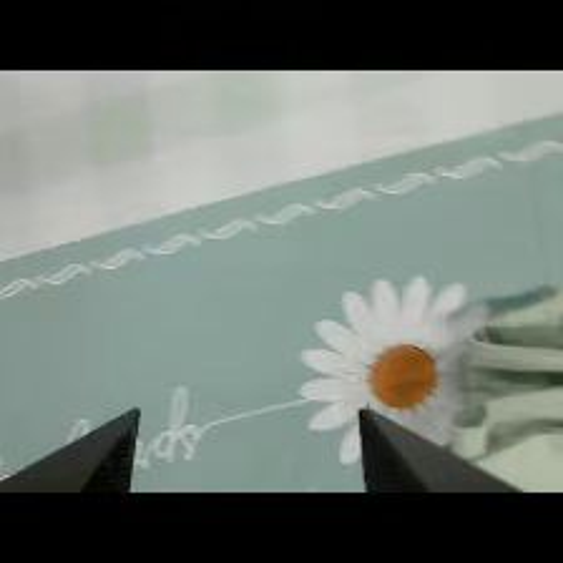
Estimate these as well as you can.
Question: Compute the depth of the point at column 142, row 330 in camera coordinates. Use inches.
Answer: 14 inches

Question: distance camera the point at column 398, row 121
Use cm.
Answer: 34 centimetres

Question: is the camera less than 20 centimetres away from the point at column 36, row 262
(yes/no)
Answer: No

